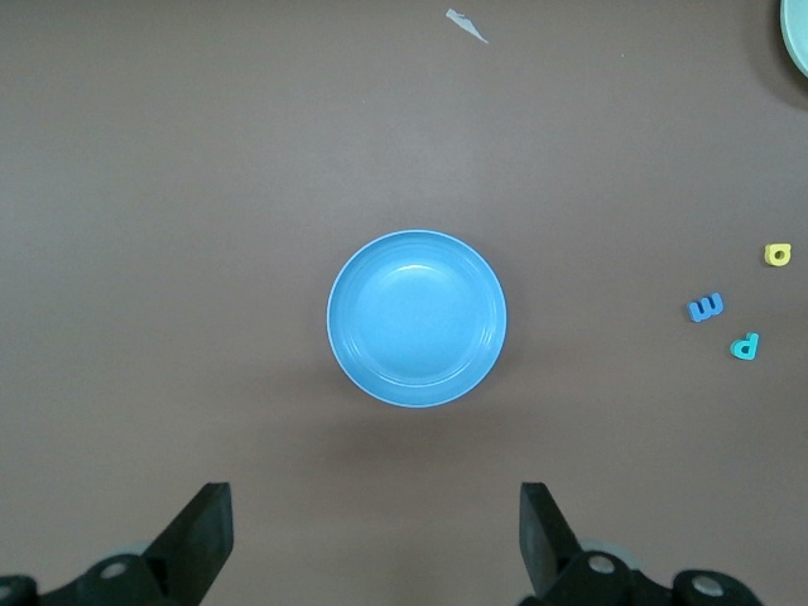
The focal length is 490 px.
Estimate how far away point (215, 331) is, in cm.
56.2
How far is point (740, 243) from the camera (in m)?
0.551
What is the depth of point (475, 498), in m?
0.585
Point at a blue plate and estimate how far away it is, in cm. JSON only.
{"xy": [417, 302], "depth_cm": 55.4}
